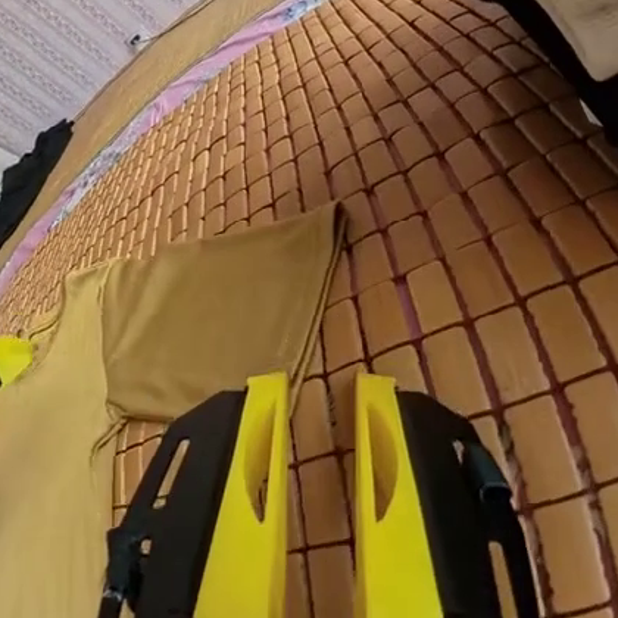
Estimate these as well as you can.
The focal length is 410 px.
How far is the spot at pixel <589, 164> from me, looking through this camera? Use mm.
Around 182 mm.
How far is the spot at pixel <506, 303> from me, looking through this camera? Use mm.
Around 176 mm.
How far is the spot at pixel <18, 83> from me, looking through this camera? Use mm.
Around 1428 mm.
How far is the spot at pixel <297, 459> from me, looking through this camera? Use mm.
Around 198 mm.
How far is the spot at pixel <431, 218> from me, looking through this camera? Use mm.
Around 223 mm.
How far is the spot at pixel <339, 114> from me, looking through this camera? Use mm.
Around 331 mm.
